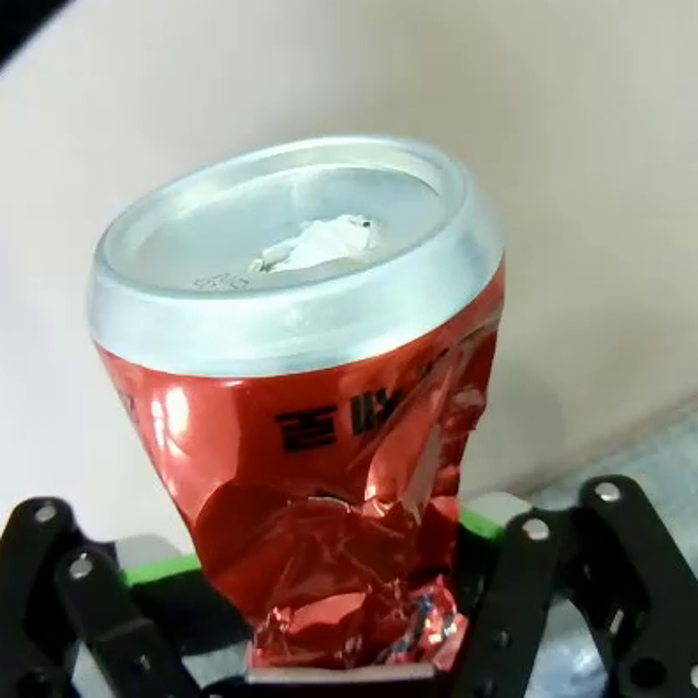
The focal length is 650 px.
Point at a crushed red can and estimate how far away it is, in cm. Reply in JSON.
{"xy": [298, 300], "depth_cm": 7.7}
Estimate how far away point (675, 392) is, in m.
0.234
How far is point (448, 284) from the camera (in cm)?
8.3
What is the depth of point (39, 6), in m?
0.197
